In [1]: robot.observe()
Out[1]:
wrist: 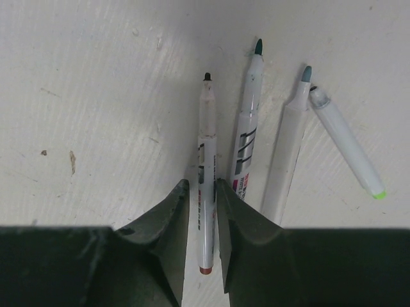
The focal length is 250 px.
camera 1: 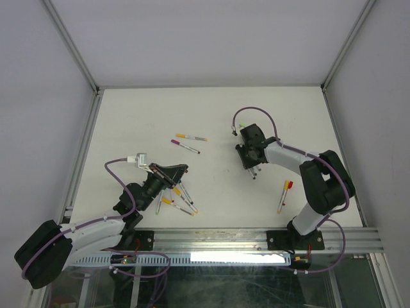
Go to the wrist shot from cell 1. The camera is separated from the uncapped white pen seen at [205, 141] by 5 inches.
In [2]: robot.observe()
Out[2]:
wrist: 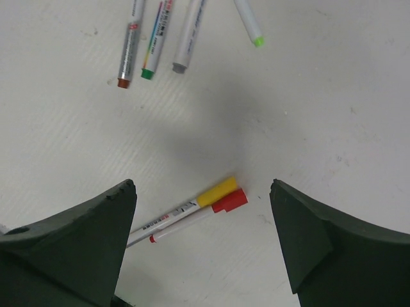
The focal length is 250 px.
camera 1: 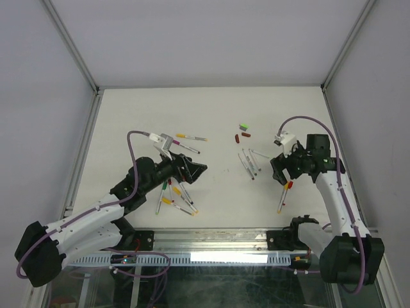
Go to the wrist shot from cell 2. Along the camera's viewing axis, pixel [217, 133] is 9 inches out.
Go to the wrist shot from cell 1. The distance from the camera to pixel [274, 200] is 6 inches.
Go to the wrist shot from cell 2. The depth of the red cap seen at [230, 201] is 9 inches.
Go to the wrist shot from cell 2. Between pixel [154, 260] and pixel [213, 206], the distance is 4 inches.
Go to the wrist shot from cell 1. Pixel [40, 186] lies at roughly 6 inches from the camera.
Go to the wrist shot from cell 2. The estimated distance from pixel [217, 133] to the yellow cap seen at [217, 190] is 2 inches.
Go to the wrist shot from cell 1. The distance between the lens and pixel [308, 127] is 5 inches.
